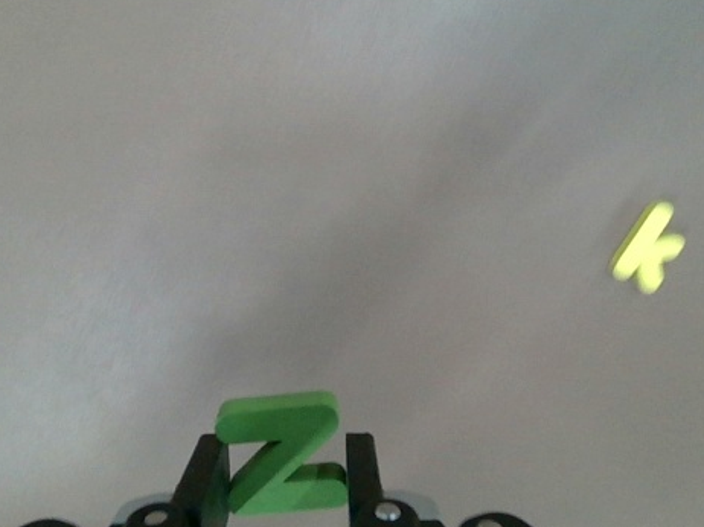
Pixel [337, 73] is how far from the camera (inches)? 9.8 in
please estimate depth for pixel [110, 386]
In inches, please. 11.9 in
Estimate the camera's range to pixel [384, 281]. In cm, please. 27.7 cm
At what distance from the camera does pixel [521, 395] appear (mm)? 293 mm
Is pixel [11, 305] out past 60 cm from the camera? nope
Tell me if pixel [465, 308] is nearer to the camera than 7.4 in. nope
